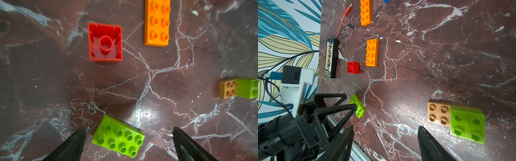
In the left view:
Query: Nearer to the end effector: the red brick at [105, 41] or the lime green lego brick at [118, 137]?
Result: It would be the lime green lego brick.
